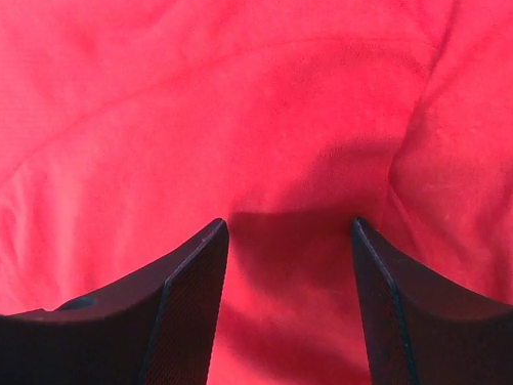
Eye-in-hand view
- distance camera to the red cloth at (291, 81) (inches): 5.6
